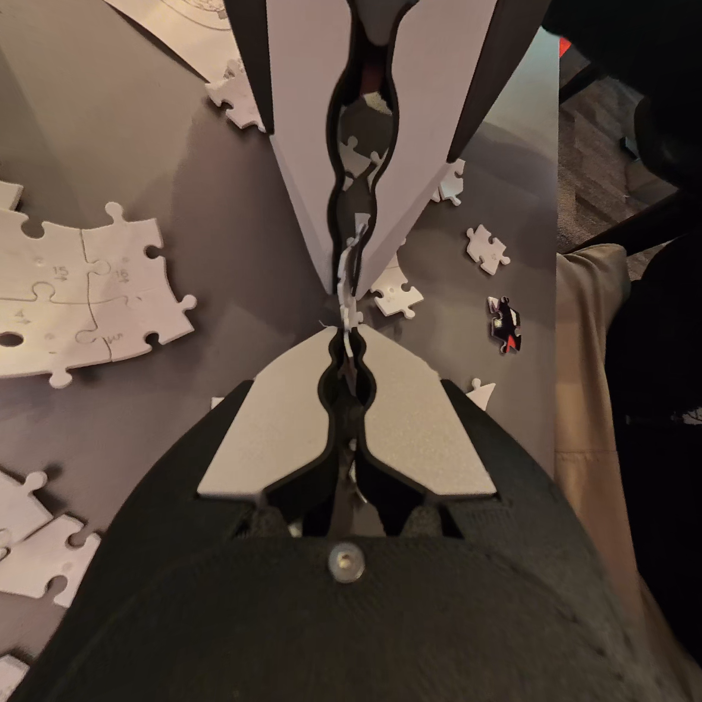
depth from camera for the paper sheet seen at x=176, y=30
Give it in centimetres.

14.2 centimetres.

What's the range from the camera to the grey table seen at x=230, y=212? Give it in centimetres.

14.2 centimetres.

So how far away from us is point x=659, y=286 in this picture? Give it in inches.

10.3 inches.

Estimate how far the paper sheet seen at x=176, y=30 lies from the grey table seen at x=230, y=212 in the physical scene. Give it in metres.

0.089 metres.

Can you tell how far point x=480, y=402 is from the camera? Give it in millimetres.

187 millimetres.

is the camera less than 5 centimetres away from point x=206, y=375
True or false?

False.

